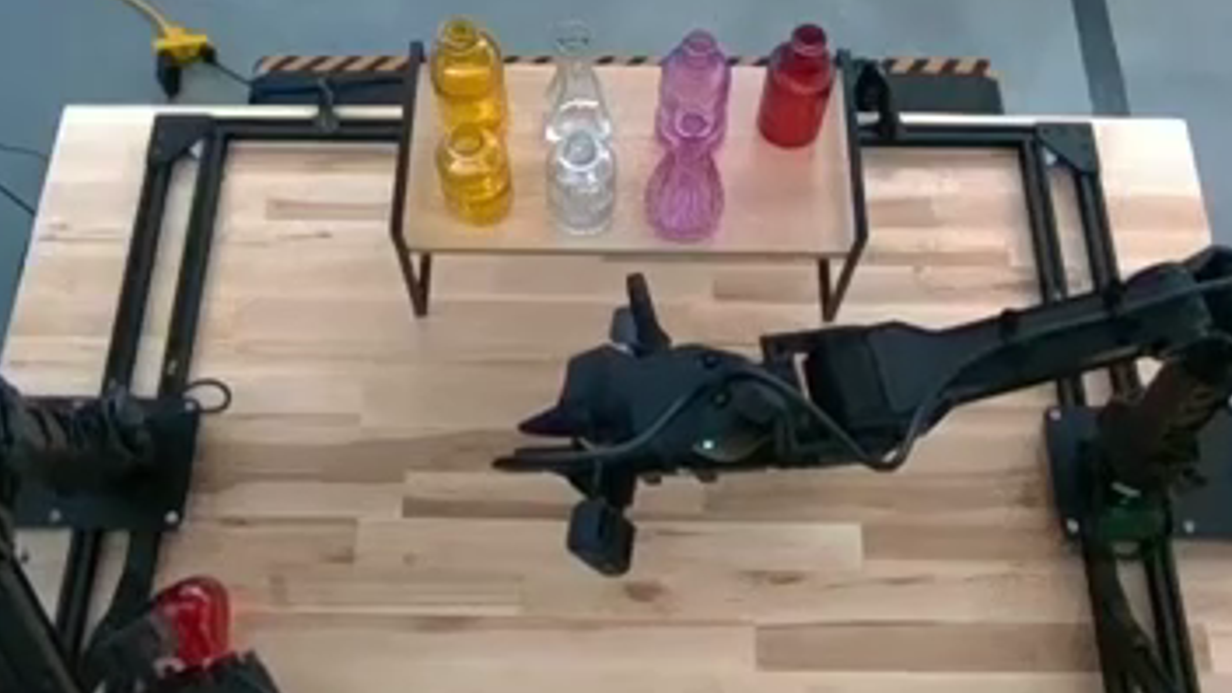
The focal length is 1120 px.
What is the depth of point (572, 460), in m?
0.727
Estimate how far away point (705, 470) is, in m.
0.706
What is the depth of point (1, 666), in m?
0.624
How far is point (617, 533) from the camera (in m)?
0.704
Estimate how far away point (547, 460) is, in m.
0.757
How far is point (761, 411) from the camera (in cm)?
63.8
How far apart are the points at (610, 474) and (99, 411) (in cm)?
44.6
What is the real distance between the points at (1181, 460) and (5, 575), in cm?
83.9
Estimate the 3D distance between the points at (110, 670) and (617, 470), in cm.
41.1
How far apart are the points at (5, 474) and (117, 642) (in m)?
0.221
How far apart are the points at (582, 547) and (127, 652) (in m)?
0.374
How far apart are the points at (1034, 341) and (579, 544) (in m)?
0.296
